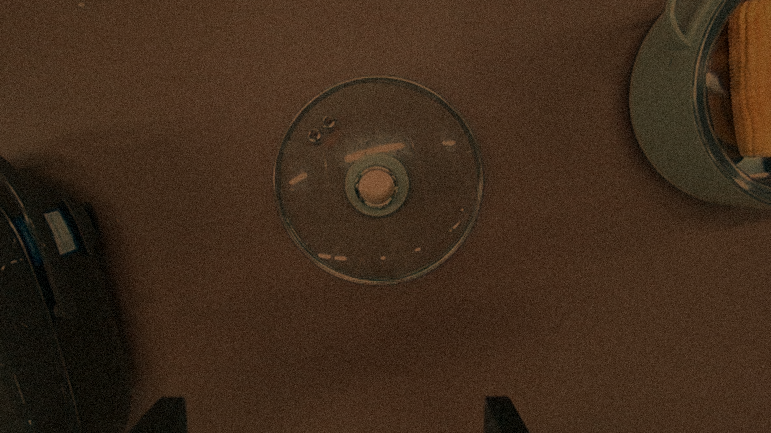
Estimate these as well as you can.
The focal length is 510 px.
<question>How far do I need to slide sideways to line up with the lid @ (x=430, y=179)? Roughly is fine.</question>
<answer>Right 8cm.</answer>
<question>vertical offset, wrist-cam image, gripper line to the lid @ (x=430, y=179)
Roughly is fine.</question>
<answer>Up 7cm.</answer>
